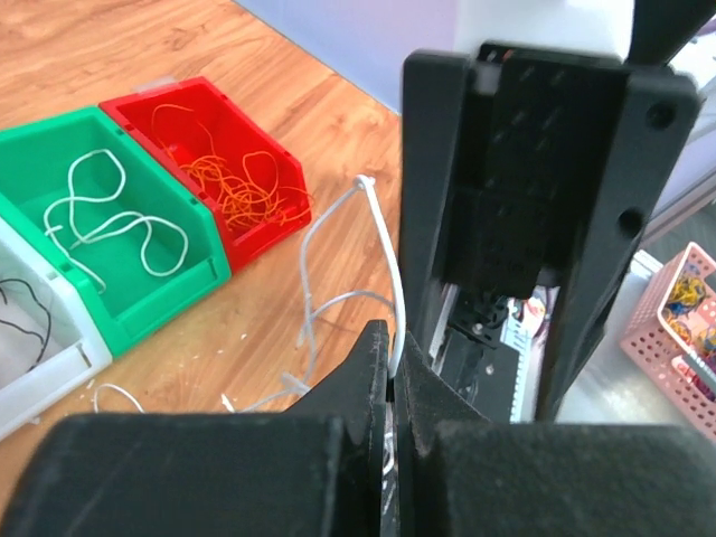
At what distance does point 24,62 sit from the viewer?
0.52 meters

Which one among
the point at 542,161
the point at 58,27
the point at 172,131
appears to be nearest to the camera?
the point at 542,161

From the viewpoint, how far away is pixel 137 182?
0.43m

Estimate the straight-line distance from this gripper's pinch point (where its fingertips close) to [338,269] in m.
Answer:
0.40

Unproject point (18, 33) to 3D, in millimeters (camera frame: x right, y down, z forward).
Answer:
(-362, -252, 542)

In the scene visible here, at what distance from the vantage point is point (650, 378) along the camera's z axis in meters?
0.67

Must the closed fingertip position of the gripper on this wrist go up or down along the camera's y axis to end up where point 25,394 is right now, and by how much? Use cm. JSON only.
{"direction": "down", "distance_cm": 6.1}

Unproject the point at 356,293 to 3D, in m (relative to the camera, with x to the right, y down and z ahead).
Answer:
(-0.001, 0.027, 0.513)

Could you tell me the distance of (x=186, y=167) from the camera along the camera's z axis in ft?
1.59

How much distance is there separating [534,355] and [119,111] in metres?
0.53

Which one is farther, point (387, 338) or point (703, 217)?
point (703, 217)

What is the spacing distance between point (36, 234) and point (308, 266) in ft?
0.82

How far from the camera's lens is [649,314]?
0.65 m

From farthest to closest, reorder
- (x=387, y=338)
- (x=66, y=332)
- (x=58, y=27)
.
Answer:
(x=58, y=27) → (x=66, y=332) → (x=387, y=338)

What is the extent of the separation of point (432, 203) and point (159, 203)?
33.6 centimetres

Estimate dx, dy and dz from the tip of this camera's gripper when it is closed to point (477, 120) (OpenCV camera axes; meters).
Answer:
(0.030, -0.070, 0.012)

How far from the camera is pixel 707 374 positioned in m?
0.60

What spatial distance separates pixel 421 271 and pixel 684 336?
0.70 m

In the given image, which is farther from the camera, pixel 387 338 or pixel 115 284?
pixel 115 284

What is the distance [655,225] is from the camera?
2.599 ft

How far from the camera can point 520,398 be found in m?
0.55

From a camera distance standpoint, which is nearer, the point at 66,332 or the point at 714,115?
the point at 66,332

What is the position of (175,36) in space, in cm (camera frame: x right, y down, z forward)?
(-23.9, -30.5, 65.1)

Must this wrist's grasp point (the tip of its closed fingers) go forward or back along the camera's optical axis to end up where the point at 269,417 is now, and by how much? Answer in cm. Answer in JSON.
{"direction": "back", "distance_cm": 11.4}

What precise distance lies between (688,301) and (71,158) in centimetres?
86.5

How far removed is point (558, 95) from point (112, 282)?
0.40m

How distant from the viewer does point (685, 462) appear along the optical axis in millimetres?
31
